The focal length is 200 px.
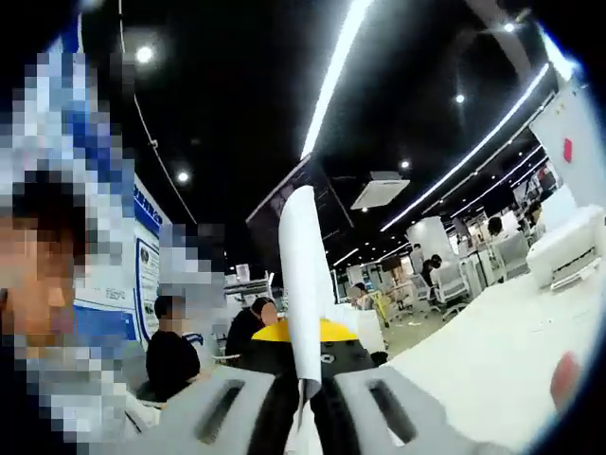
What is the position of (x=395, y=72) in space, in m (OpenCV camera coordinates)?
(1.056, -1.825, 1.588)

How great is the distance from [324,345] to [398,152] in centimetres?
348.5

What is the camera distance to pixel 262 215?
104.2 centimetres

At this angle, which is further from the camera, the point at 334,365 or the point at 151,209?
the point at 151,209

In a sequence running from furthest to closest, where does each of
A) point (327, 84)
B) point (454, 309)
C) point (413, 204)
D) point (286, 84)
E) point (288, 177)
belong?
point (413, 204) → point (454, 309) → point (286, 84) → point (327, 84) → point (288, 177)

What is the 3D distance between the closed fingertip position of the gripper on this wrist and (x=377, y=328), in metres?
2.12

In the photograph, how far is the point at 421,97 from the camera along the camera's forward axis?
189.2cm

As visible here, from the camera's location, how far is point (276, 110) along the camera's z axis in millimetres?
1896

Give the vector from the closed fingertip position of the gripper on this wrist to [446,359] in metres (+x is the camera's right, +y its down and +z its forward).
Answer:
(0.380, 0.302, 0.226)

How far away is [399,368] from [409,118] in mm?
2970

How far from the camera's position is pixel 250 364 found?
0.06m

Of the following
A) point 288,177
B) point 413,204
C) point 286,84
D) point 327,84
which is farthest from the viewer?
point 413,204

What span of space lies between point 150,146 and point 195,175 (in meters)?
0.85

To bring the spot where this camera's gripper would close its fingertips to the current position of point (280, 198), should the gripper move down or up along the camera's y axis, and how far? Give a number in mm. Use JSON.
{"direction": "up", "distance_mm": 204}

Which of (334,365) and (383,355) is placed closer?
(334,365)

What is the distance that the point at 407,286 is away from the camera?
4.18m

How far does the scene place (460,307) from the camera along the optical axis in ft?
7.27

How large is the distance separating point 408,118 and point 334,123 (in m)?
1.16

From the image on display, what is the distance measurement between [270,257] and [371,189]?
2.69 metres

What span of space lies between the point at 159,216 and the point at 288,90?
2.24 metres

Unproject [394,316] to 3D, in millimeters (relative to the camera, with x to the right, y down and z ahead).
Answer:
(2025, 1938, 3858)

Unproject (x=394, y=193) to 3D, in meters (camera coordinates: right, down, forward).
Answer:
(1.741, -0.696, 3.537)

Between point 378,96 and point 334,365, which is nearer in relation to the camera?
point 334,365

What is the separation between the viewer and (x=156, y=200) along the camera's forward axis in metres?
2.11

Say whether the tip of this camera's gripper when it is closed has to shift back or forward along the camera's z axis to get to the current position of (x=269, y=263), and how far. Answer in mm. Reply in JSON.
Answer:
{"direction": "forward", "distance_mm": 943}

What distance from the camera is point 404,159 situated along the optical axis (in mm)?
3081

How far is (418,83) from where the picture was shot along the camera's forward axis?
5.583 ft
